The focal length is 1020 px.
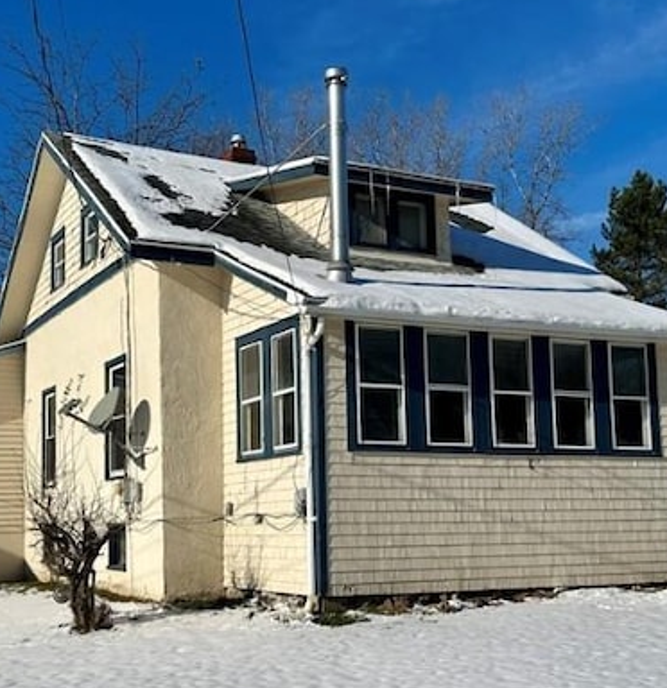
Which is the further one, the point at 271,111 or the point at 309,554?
the point at 271,111

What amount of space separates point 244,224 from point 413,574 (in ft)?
18.1

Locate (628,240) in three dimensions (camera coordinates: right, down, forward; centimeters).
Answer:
(984, -341, 3480)

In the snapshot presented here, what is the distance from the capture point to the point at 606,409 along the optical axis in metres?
12.8

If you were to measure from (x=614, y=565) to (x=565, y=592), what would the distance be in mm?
824

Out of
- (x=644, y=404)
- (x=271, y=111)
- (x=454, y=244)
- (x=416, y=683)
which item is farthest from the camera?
(x=271, y=111)

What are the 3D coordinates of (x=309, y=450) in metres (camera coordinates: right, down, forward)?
(-0.26, 1.13, 10.82)

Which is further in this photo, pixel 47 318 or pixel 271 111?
pixel 271 111

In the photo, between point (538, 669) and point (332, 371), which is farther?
point (332, 371)

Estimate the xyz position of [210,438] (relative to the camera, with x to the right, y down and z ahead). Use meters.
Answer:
(-1.52, 1.16, 12.56)

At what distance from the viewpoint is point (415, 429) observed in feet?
37.8

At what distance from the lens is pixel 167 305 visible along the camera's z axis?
495 inches

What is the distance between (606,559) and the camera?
12.4 m

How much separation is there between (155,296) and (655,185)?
2622 centimetres

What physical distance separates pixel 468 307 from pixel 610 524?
325cm

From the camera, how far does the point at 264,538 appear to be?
1163 centimetres

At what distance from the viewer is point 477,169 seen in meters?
31.7

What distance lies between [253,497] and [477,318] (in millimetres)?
3313

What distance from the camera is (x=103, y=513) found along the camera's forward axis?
44.1 ft

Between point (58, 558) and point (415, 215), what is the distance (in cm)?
664

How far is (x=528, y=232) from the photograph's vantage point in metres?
18.7

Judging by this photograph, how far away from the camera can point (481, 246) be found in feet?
54.3

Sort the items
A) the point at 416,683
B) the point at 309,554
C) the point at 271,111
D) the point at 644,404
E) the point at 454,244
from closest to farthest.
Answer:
1. the point at 416,683
2. the point at 309,554
3. the point at 644,404
4. the point at 454,244
5. the point at 271,111
